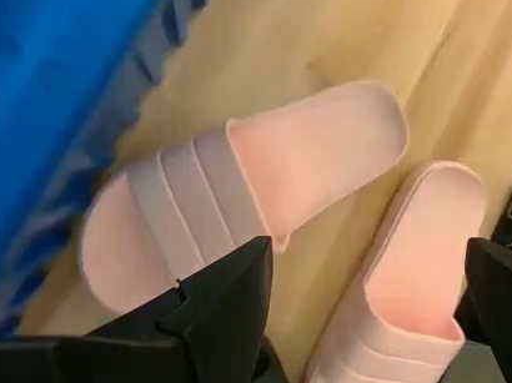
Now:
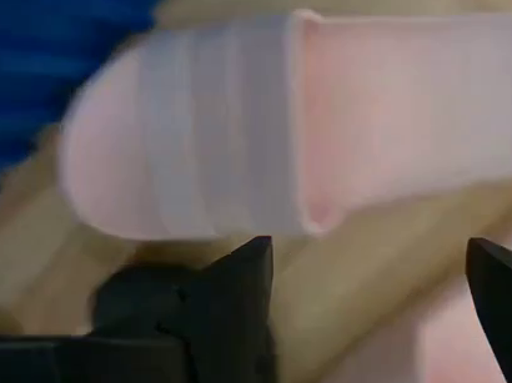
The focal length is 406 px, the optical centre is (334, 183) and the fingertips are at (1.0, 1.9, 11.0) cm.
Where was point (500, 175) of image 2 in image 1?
[372, 177]
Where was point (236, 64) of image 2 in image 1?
[200, 167]
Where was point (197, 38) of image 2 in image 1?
[163, 160]
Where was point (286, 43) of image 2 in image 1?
[230, 144]
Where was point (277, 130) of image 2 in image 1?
[241, 198]
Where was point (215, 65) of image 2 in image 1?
[186, 172]
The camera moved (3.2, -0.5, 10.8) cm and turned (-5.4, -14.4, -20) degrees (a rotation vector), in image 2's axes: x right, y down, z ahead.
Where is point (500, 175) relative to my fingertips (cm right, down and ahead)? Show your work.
Same point in image 1: (372, 177)
Lens distortion: small
With the camera's turn undone = (372, 177) rotated by (5.4, 14.4, 20) degrees = (485, 170)
Parallax in x = 485 - 500 = -15 px
Pixels from centre = 485 - 334 = 151 px
Depth = (focal length * move right - pixels from centre * move ahead) / parallax = (406 * 3.2 - 151 * 10.8) / (-15) = (1299.2 - 1630.8) / (-15) = -331.6 / (-15) = 22.1 cm
Right of the camera = (x - centre x) * depth / focal length = (500 - 334) * 22.1 / 406 = 9.0 cm
Down from the camera = (y - centre y) * depth / focal length = (175 - 183) * 22.1 / 406 = -0.4 cm
Offset = (right, down, depth) - fingertips = (9.0, -0.4, 22.1) - (1.0, 1.9, 11.0) = (8.0, -2.3, 11.1) cm
Between the fingers? no
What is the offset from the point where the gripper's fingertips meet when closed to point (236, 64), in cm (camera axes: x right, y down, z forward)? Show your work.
Same point in image 1: (200, 167)
Lens distortion: small
With the camera's turn undone = (200, 167) rotated by (5.4, 14.4, 20) degrees = (323, 104)
Parallax in x = 323 - 236 = 87 px
Pixels from centre = 323 - 334 = -11 px
Depth = (focal length * move right - pixels from centre * move ahead) / parallax = (406 * 3.2 - (-11) * 10.8) / 87 = (1299.2 - (-118.8)) / 87 = 1418 / 87 = 16.3 cm
Right of the camera = (x - centre x) * depth / focal length = (236 - 334) * 16.3 / 406 = -3.9 cm
Down from the camera = (y - centre y) * depth / focal length = (64 - 183) * 16.3 / 406 = -4.8 cm
Offset = (right, down, depth) - fingertips = (-3.9, -4.8, 16.3) - (1.0, 1.9, 11.0) = (-4.9, -6.7, 5.3) cm
Between the fingers? no
